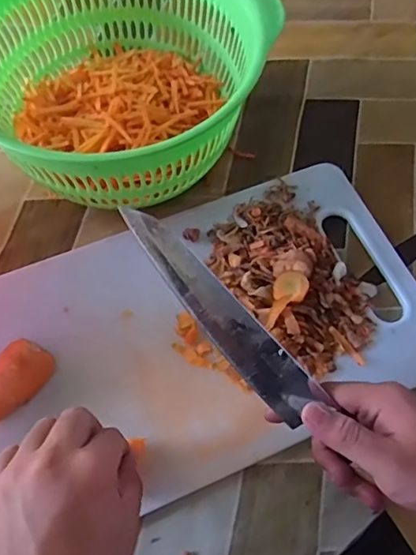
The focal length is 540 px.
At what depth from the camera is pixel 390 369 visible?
1.234 feet

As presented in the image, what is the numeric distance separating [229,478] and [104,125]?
0.899 ft

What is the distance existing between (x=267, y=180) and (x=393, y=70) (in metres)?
0.19

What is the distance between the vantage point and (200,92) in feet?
1.50

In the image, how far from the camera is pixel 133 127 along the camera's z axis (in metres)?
0.43

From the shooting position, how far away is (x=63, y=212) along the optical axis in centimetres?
45.1

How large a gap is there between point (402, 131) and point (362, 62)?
9.3cm

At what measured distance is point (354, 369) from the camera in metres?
0.38

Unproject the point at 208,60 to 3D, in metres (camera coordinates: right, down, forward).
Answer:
(0.000, -0.186, 0.465)

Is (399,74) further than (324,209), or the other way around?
(399,74)

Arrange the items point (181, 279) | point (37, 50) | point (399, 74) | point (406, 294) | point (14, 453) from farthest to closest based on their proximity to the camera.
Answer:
point (399, 74) → point (37, 50) → point (406, 294) → point (181, 279) → point (14, 453)

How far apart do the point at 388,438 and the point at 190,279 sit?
0.470 ft

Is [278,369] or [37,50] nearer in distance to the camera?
[278,369]

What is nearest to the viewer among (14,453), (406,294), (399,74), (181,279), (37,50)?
(14,453)

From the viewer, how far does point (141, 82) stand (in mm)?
454

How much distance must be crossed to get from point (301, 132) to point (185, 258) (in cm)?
23.5

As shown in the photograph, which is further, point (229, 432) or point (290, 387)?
point (229, 432)

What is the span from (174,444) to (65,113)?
276mm

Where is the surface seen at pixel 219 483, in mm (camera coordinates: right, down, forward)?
(8, 135, 354)

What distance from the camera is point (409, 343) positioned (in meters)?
0.38

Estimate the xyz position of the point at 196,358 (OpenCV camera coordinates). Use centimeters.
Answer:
(-0.8, 5.7, 38.4)

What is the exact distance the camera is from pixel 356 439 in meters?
0.29

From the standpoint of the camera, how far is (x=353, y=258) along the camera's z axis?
0.43 metres
